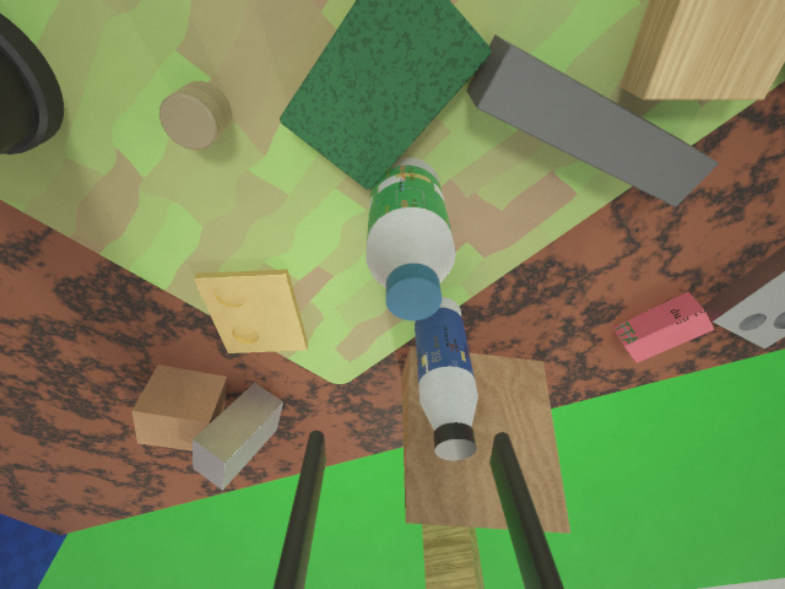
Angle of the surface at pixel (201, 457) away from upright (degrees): 63
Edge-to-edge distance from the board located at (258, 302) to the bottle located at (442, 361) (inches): 4.4
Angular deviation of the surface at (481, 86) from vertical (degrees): 1
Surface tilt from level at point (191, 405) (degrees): 90
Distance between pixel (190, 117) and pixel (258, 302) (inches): 6.8
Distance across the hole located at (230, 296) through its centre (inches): 1.1
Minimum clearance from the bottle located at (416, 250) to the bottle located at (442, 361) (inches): 3.3
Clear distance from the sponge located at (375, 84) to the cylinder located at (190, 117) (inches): 1.5
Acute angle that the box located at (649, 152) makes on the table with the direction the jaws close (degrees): 22
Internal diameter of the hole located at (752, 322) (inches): 0.9
